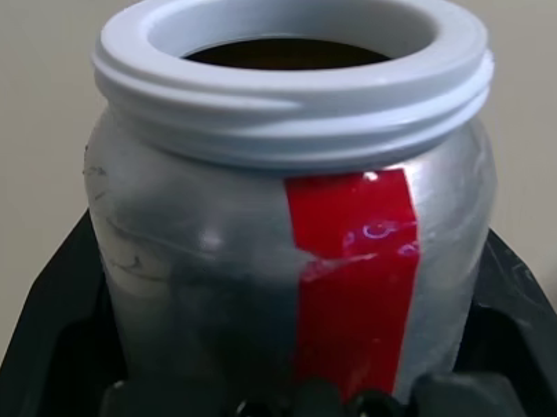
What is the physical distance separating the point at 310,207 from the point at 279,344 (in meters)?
0.019

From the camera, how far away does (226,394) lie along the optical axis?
0.210 feet

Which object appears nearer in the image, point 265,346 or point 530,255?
point 265,346

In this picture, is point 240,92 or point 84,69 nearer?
point 240,92

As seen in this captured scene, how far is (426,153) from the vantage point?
0.073 meters

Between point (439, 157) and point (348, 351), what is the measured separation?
28mm

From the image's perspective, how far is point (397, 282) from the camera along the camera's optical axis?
0.233 ft

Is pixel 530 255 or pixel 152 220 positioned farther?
pixel 530 255

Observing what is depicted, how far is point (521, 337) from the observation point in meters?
0.081

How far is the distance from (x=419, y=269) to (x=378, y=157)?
0.015 m

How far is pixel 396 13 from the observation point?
90 millimetres

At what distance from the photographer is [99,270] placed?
9.0cm

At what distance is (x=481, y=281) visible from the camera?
0.088 metres

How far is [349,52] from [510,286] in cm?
4.7

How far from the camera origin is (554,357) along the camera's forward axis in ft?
0.255

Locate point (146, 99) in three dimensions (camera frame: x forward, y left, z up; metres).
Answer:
(0.066, 0.016, 0.014)

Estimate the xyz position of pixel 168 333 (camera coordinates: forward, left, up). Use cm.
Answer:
(7.6, 1.5, -1.7)

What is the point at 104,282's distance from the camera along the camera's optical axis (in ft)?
0.291

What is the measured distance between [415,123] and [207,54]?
0.146ft

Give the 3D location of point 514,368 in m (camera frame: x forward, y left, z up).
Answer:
(0.081, -0.033, -0.022)
